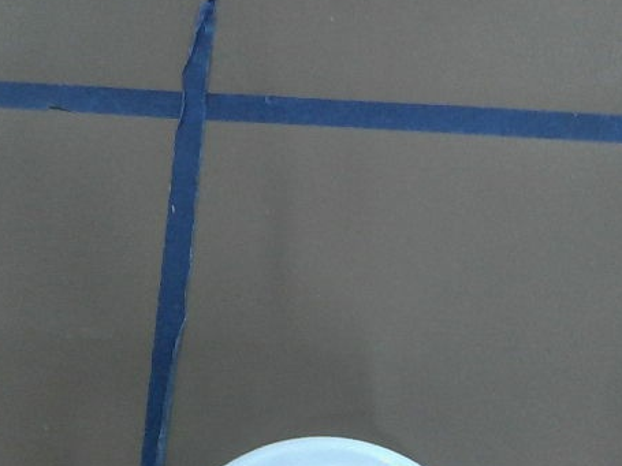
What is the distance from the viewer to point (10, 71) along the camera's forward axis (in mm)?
215

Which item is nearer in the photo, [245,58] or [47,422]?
[47,422]

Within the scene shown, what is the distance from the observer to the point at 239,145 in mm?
212

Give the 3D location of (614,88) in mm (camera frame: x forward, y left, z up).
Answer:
(219, -100, 48)

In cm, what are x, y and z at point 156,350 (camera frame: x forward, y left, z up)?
(20.1, 5.0, -3.8)

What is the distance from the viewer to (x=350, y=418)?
199mm

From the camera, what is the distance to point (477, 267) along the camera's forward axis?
208 millimetres

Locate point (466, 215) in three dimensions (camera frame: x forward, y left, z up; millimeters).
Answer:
(210, -50, 6)

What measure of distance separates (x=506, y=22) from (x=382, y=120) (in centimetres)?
5.5

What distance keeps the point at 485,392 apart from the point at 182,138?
128mm

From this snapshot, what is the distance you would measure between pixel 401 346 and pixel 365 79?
8.9 centimetres

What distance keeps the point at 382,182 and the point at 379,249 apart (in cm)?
2.2

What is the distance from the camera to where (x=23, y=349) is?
20.1 centimetres

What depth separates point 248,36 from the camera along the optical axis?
0.718 ft

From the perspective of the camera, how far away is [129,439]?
197 mm

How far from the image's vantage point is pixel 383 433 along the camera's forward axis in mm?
199

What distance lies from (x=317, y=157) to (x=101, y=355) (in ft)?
0.315

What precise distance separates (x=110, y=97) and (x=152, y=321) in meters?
0.078

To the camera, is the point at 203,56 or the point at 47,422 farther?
the point at 203,56

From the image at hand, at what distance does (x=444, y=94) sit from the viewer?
8.54 inches
